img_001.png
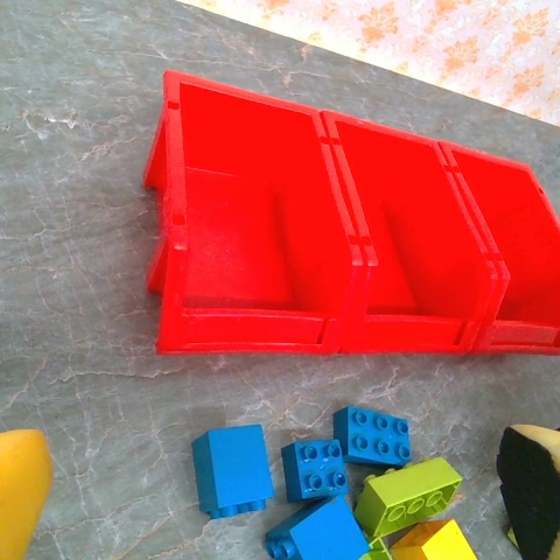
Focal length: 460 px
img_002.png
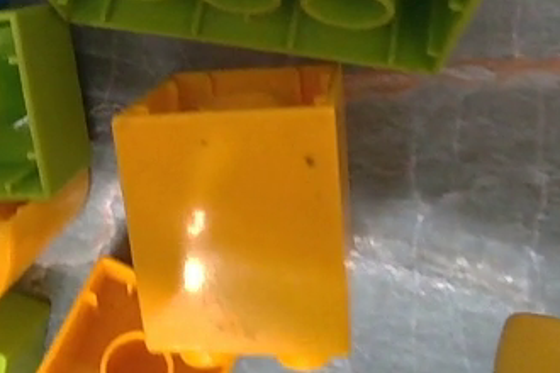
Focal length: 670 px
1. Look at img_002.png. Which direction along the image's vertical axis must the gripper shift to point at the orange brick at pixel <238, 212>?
up
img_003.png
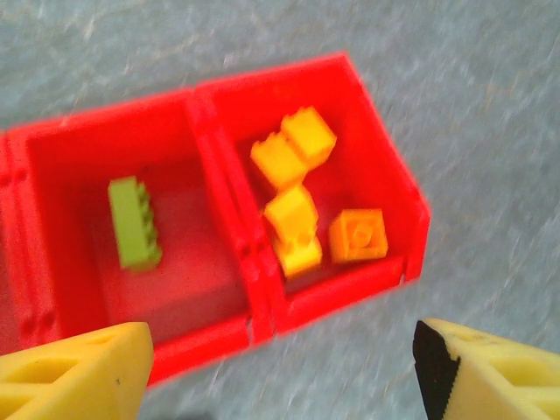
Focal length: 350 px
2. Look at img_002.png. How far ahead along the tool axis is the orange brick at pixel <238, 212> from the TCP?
0.9cm
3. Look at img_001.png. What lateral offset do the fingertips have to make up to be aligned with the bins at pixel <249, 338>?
left: 1.3cm
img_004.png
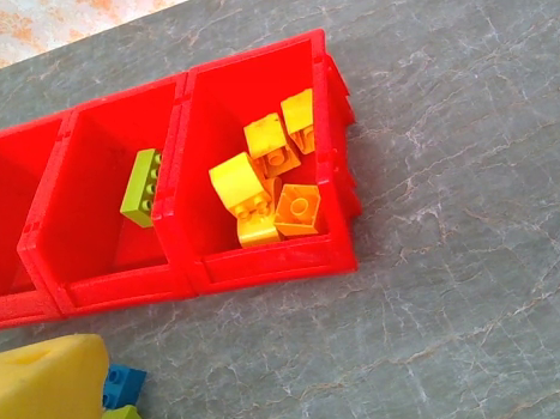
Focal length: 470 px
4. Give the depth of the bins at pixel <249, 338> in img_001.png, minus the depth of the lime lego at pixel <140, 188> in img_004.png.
-12.6cm
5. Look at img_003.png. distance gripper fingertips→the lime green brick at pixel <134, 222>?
18.7cm
